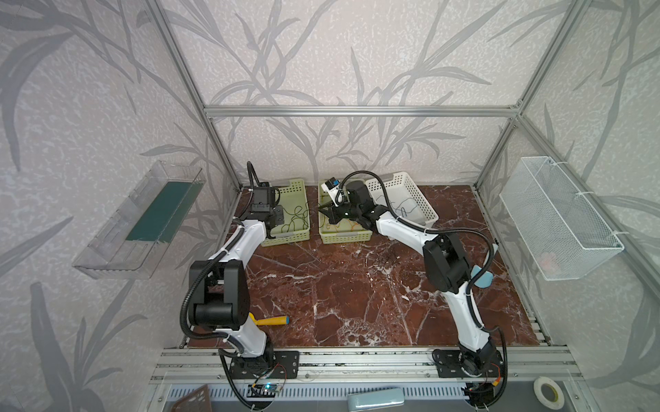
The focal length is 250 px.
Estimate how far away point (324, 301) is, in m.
0.88
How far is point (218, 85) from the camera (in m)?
0.91
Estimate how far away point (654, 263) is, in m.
0.56
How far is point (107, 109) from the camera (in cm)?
60.3
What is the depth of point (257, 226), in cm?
62.8
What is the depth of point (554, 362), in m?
0.77
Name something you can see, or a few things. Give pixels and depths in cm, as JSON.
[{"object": "white tape roll", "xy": [540, 380], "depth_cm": 71.8}, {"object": "white wire mesh basket", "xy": [565, 233], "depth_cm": 64.1}]
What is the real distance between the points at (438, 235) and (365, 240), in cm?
45.4
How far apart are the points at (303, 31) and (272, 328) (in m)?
0.95
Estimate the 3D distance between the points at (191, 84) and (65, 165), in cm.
49.1
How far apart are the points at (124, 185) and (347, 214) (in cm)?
60.4
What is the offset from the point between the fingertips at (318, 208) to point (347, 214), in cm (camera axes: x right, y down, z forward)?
10.6, 1.7, -9.4
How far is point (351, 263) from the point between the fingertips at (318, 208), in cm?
24.7
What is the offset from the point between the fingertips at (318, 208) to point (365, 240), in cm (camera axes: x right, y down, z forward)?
18.2, 13.1, 10.3
